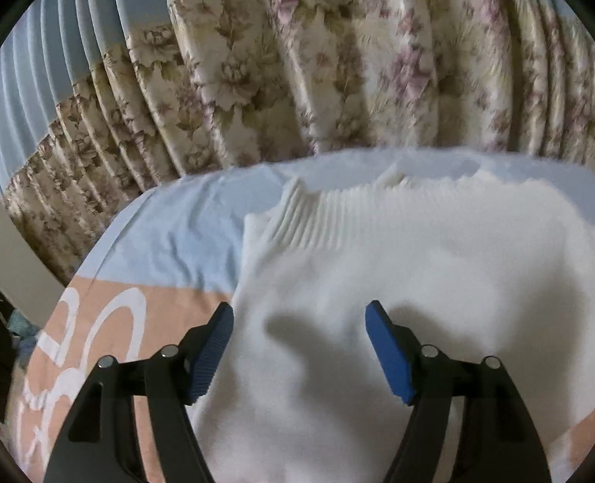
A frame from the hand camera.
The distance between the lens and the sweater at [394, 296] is 15 cm.
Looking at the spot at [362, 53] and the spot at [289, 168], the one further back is the spot at [362, 53].
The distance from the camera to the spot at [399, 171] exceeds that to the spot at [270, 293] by 9 cm.
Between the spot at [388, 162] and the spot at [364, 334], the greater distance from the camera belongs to the spot at [388, 162].
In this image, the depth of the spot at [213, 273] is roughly 21 cm.
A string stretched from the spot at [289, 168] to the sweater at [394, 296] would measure 24 cm.
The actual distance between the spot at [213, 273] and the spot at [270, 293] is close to 8 cm.
